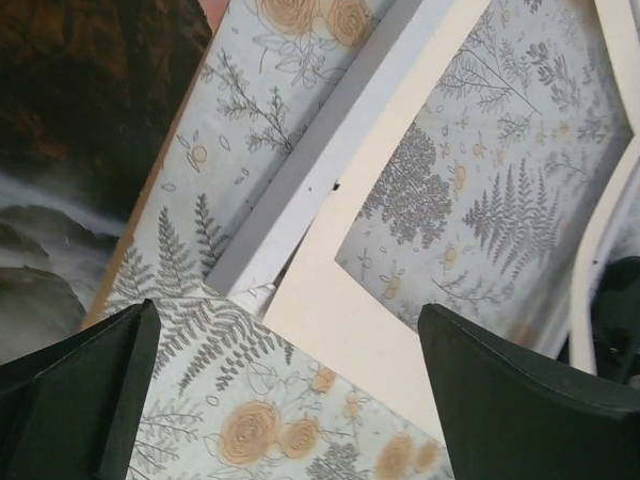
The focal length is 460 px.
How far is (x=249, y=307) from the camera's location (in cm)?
21.4

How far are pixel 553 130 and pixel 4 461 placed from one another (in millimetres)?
444

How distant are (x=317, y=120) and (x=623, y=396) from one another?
201 millimetres

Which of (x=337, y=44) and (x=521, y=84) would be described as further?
(x=521, y=84)

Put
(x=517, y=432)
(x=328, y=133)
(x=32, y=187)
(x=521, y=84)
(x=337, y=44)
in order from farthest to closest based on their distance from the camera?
(x=521, y=84), (x=337, y=44), (x=328, y=133), (x=32, y=187), (x=517, y=432)

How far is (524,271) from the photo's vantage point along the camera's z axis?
42.3 cm

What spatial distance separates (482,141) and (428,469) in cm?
27.1

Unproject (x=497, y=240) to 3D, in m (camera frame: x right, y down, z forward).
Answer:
(0.146, 0.001, 0.387)

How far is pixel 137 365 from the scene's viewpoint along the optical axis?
0.125 m

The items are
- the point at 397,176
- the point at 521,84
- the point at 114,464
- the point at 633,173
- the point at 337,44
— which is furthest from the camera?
the point at 633,173

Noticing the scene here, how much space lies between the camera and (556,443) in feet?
0.242

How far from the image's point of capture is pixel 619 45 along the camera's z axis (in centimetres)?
45.9

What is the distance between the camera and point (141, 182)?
19.5 centimetres

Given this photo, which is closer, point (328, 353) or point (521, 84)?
point (328, 353)

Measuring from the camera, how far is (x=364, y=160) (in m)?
0.250

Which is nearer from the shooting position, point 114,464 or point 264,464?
point 114,464

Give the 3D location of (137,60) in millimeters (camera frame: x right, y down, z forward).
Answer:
(-76, -74, 186)

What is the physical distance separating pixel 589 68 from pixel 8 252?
18.76 inches

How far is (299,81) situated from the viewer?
0.241 m

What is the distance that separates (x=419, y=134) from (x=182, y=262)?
0.580 feet

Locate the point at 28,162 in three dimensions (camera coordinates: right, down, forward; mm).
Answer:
(-111, -30, 168)

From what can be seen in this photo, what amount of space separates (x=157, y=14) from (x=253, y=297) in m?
0.129

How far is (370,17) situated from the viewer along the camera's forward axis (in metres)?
0.264
